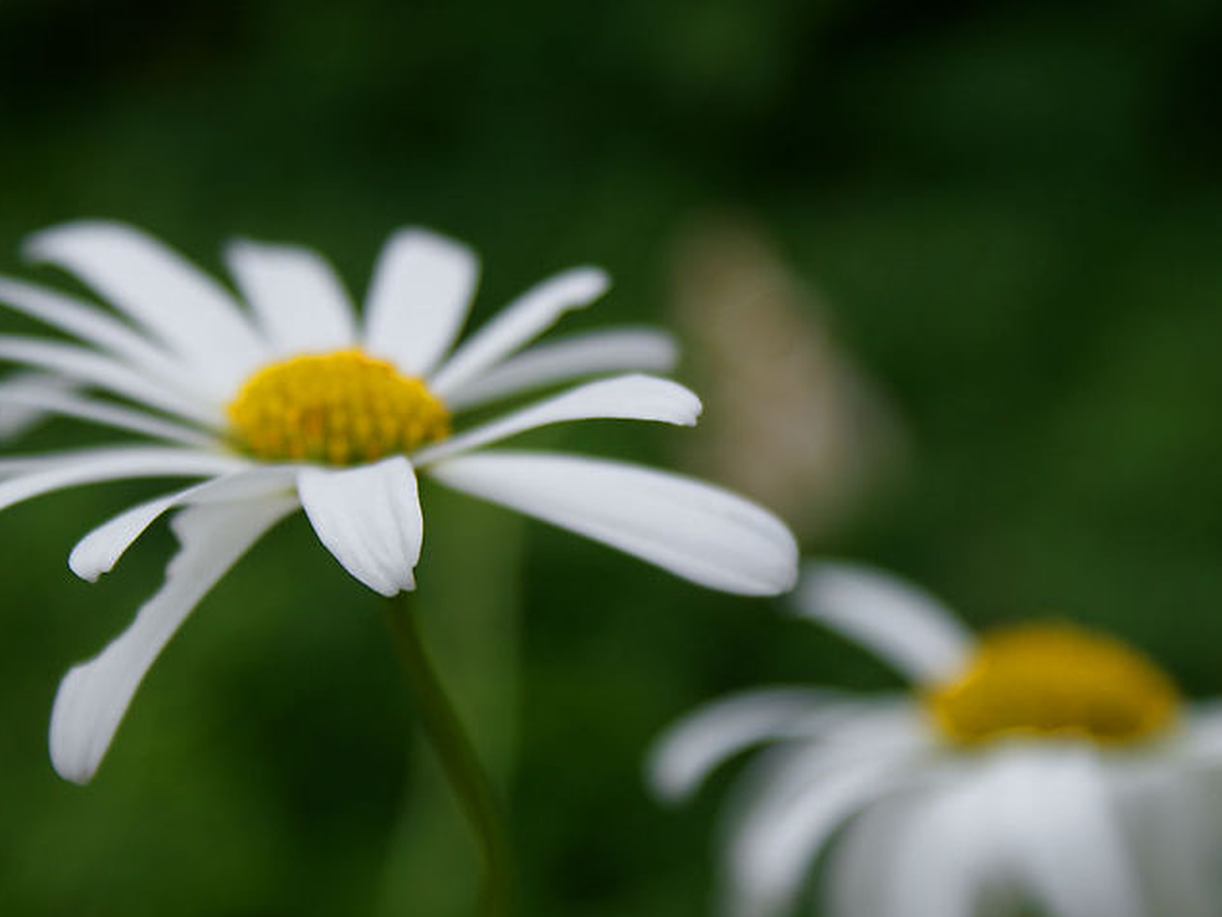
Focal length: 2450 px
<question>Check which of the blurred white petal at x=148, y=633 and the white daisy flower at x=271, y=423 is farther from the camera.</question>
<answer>the white daisy flower</answer>
